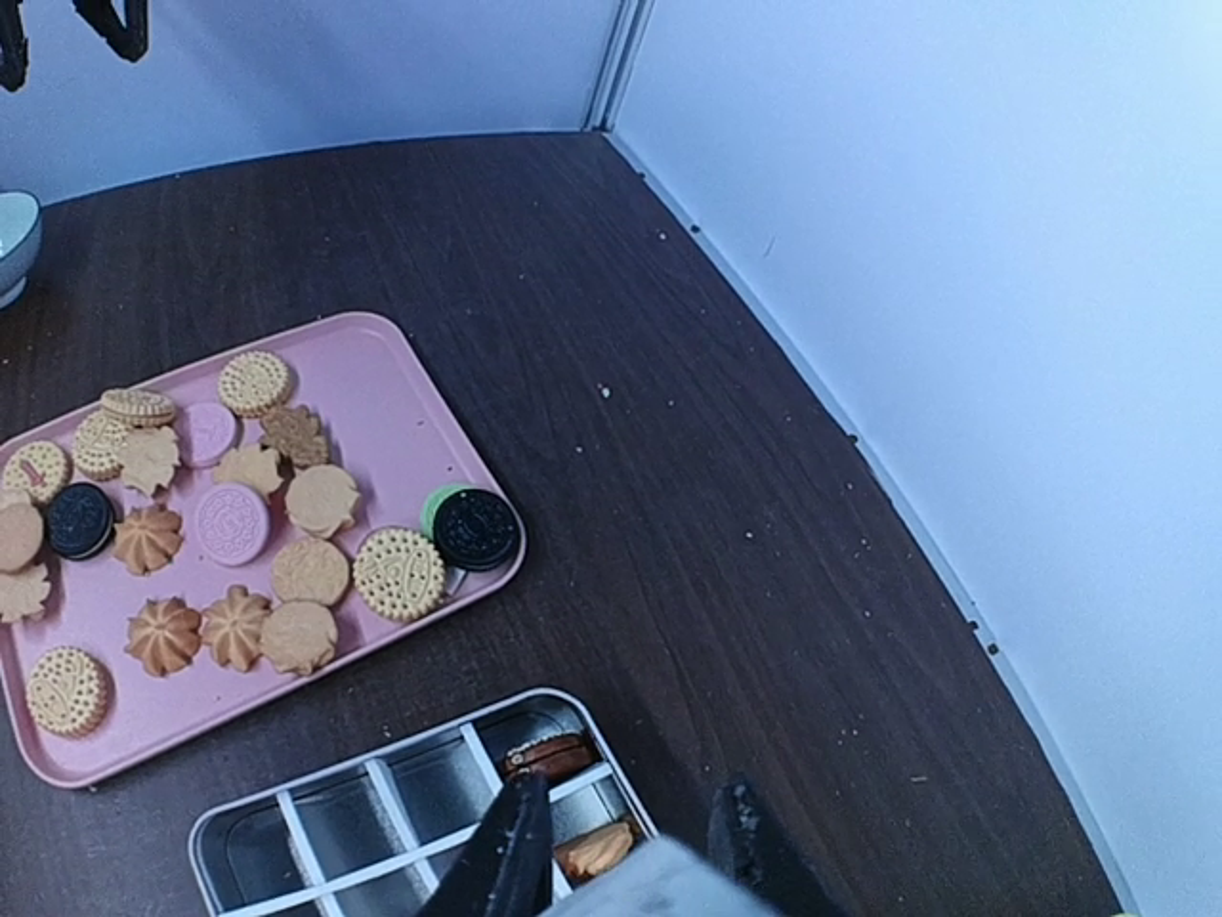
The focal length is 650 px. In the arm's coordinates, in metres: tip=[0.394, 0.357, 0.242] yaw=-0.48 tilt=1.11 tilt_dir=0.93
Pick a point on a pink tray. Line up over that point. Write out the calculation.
Pink tray: pixel (392, 428)
Where the gripper would land: (489, 856)
Offset right in the picture ≈ -0.083 m
Offset up in the picture ≈ 0.235 m
Picture right, in the arm's axes = (cos(yaw), sin(yaw)) = (cos(-0.48), sin(-0.48)) = (0.887, -0.462)
Picture up, in the arm's axes = (-sin(yaw), cos(yaw)) = (0.462, 0.887)
Move = offset right × picture right + offset up × picture up = -0.083 × (0.887, -0.462) + 0.235 × (0.462, 0.887) = (0.035, 0.247) m
New position = tip + move = (0.394, 0.357) + (0.035, 0.247) = (0.429, 0.604) m
Distance to move = √(0.035² + 0.247²) = 0.249 m
Lined up already (within 0.02 m)? 0.249 ≥ 0.02, so no
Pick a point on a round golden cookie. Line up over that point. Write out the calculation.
Round golden cookie: pixel (401, 568)
Where the gripper would land: (489, 856)
Offset right in the picture ≈ -0.059 m
Offset up in the picture ≈ 0.136 m
Picture right, in the arm's axes = (cos(yaw), sin(yaw)) = (cos(-0.48), sin(-0.48)) = (0.887, -0.462)
Picture up, in the arm's axes = (-sin(yaw), cos(yaw)) = (0.462, 0.887)
Move = offset right × picture right + offset up × picture up = -0.059 × (0.887, -0.462) + 0.136 × (0.462, 0.887) = (0.010, 0.148) m
New position = tip + move = (0.394, 0.357) + (0.010, 0.148) = (0.404, 0.505) m
Distance to move = √(0.010² + 0.148²) = 0.148 m
Lined up already (within 0.02 m)? 0.148 ≥ 0.02, so no
